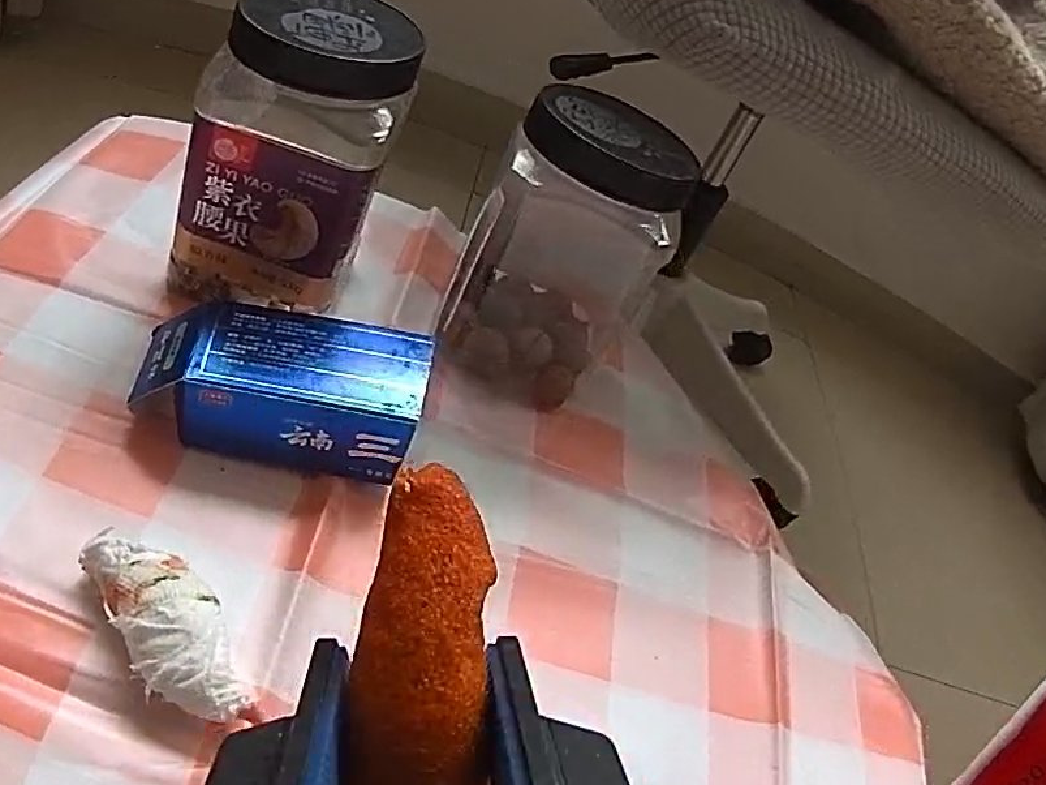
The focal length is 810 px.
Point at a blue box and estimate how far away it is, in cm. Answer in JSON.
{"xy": [306, 391], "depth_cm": 34.9}
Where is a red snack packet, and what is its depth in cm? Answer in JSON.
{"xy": [1037, 780], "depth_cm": 19.8}
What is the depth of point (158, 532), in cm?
33.5
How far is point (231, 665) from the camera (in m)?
0.286
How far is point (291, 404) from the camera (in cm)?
34.6
